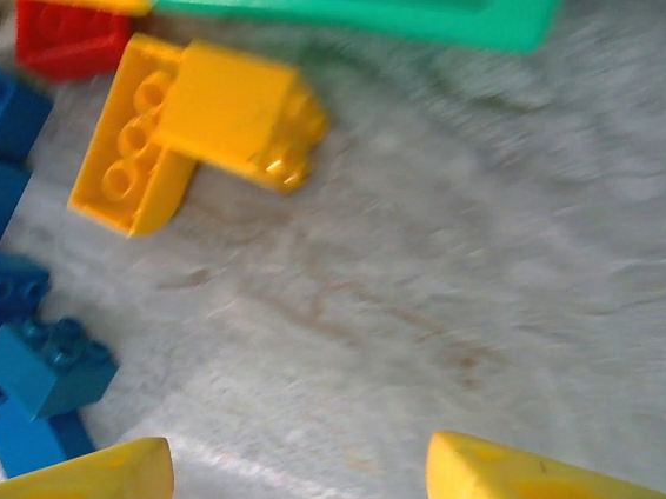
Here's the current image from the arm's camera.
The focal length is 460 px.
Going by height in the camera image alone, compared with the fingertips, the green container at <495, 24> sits higher.
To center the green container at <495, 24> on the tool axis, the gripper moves 5 centimetres right and 8 centimetres up.
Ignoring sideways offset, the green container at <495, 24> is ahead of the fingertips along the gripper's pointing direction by 6 centimetres.
